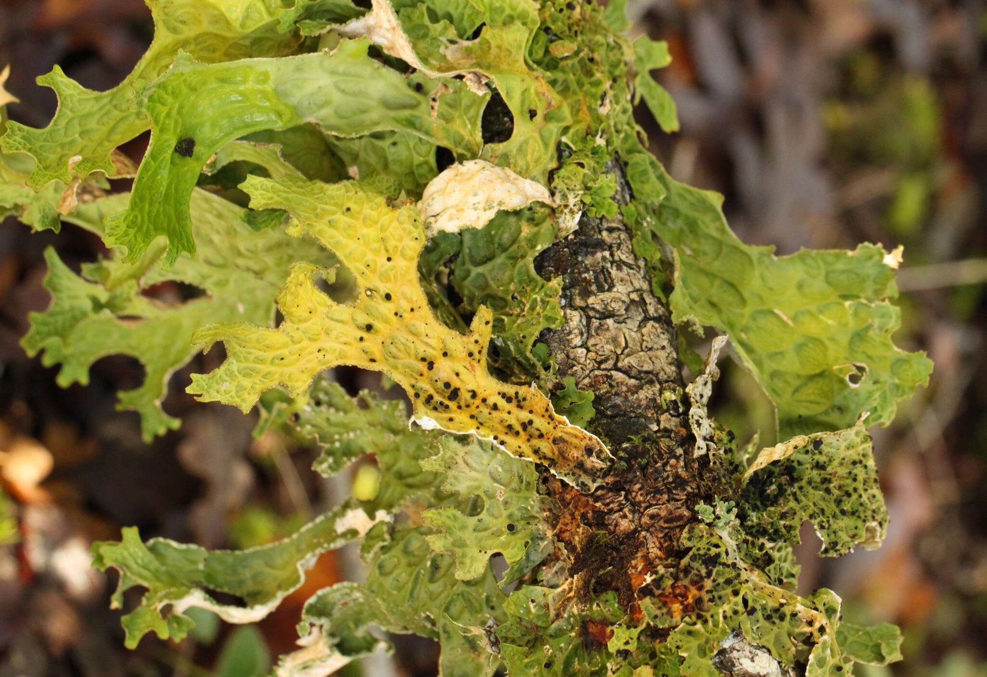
> What's the length of the vector from the pale yellow lichen branchlet at (384,333) to the point at (494,226)?
a. 0.5 inches b. 1.0 inches c. 0.3 inches
b
> Judging from the image, how far is the point at (837,526) from the point at (694,440)?
a. 1.3 inches b. 1.9 inches
a
> In this photo, does the pale yellow lichen branchlet lie less than 20 inches from the point the shot was taken from?
a. Yes b. No
a
> Give me the depth of the point at (494,226).
a. 5.3 inches b. 8.8 inches c. 14.5 inches
b
> the depth at the point at (767,356)?
a. 9.8 inches b. 4.7 inches c. 41.7 inches d. 20.2 inches
a
> Say the depth of the point at (694,440).
a. 8.8 inches b. 5.3 inches
a
> Can you tell how far the point at (837,526) is from the camera?
a. 9.2 inches b. 4.9 inches
a
